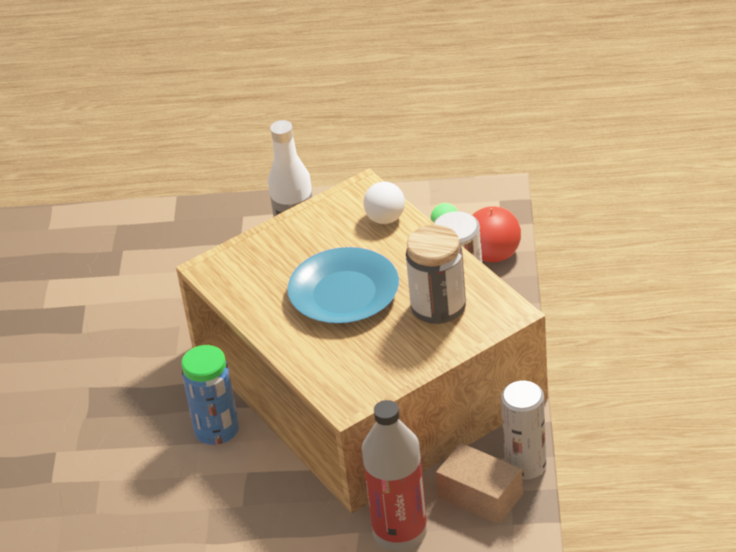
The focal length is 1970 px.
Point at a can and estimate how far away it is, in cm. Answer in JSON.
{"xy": [524, 428], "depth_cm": 245.5}
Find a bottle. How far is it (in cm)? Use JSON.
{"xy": [394, 480], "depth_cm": 237.0}
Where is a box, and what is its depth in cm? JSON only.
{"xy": [479, 483], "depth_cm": 246.2}
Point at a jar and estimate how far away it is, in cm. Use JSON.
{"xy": [435, 274], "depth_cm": 246.8}
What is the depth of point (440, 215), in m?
2.87
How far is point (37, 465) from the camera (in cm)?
261.9
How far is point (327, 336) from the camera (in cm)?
253.4
